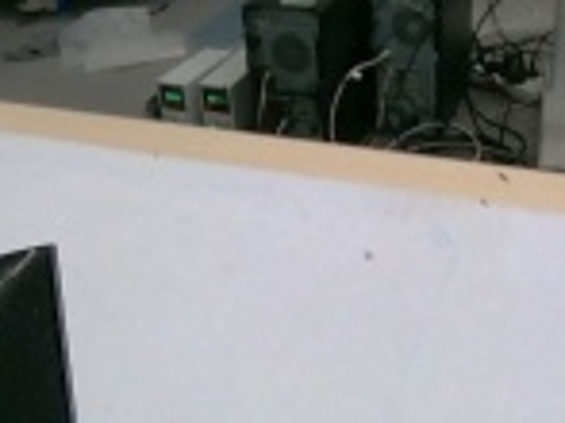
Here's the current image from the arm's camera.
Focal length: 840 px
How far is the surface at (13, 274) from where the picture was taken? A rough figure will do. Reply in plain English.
I'd say 87 mm.
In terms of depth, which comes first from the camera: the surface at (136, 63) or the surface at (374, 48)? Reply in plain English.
The surface at (374, 48) is closer.
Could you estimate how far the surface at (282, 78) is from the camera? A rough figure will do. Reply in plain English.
1707 mm from the camera.
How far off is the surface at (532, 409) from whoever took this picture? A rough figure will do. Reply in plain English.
Looks like 305 mm.
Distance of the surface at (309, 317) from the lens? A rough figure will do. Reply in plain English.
Roughly 363 mm.
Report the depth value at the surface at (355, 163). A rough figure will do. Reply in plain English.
It's about 498 mm away.
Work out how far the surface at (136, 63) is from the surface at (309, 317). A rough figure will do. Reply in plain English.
2211 mm or so.
